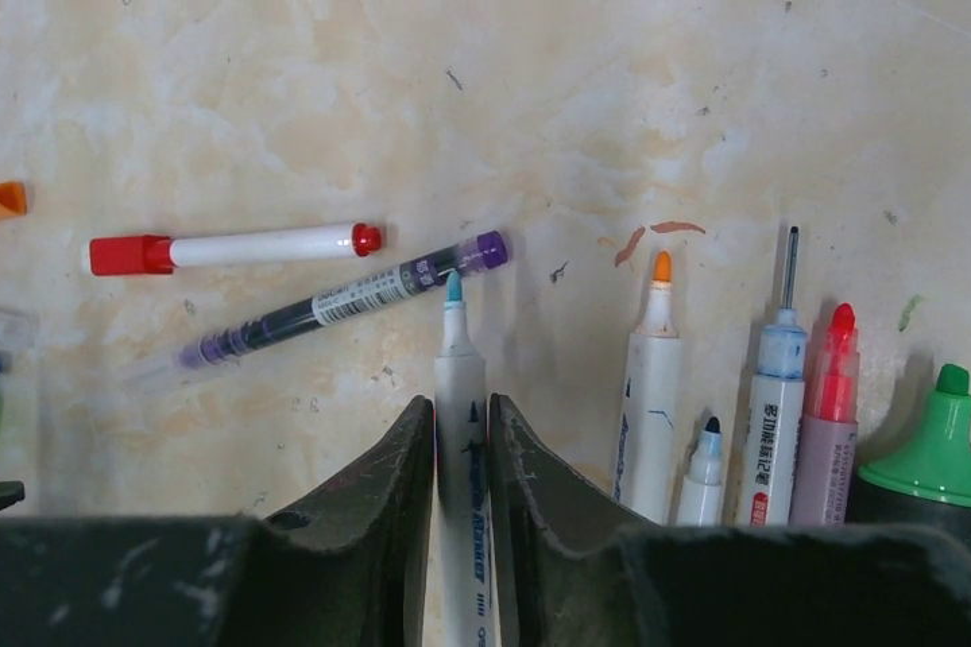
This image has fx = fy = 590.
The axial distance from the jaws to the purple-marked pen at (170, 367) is 0.039 m.
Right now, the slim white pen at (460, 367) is 0.018 m from the gripper tips.
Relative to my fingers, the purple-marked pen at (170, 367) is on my left.
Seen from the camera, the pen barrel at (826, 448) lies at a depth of 0.128 m.
